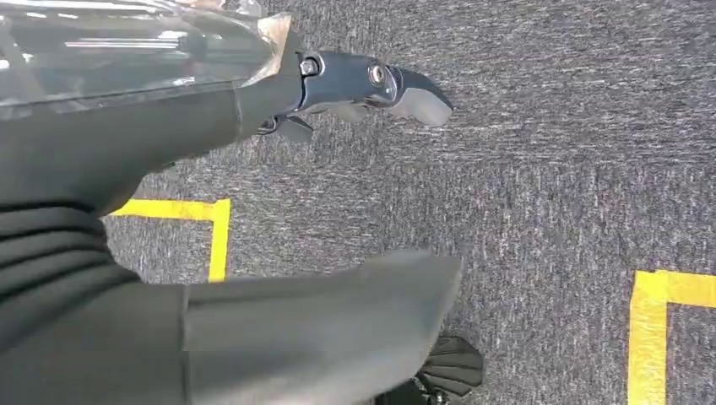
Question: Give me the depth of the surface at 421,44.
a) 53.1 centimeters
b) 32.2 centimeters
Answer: a) 53.1 centimeters

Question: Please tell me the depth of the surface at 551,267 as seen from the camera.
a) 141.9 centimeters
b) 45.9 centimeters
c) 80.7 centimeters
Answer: b) 45.9 centimeters

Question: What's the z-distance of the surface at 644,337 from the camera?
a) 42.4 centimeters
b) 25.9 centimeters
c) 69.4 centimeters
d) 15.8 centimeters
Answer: a) 42.4 centimeters

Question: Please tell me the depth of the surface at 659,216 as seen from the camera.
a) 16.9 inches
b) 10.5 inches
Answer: a) 16.9 inches

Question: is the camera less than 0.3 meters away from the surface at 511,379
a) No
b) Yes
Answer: a) No

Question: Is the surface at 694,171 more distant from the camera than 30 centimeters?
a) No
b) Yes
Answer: b) Yes

